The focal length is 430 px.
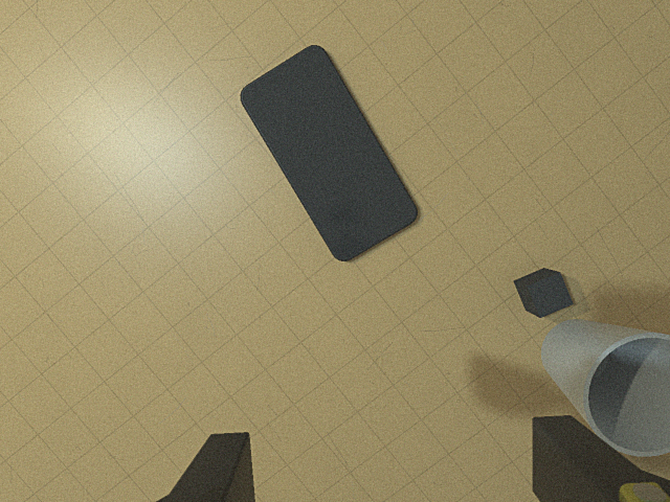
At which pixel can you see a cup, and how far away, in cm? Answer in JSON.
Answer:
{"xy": [617, 383], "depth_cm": 31.2}

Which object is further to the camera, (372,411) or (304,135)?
(372,411)

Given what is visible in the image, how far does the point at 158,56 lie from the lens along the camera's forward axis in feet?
1.047

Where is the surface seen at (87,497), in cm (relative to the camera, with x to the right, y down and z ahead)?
(-20.0, 19.9, 34.9)

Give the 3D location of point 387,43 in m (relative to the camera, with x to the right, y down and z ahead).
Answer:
(0.039, -0.152, 0.315)

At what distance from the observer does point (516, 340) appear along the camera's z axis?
33.2 centimetres

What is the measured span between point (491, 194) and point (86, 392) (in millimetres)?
350

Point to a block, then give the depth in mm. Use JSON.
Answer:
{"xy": [543, 292], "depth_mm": 303}

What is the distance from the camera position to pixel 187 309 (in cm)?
33.4

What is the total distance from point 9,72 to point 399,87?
0.951 ft

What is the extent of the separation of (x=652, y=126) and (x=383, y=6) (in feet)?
0.706

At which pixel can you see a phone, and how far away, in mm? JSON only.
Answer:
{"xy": [329, 153], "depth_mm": 314}

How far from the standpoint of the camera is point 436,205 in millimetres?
324

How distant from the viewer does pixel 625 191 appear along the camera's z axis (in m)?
0.321

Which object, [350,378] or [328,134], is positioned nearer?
[328,134]

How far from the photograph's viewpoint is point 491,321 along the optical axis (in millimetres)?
331

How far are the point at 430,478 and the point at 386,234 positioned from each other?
0.197m

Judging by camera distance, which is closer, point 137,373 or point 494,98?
point 494,98

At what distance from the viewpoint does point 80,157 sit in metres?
0.326

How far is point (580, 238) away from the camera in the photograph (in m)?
0.324
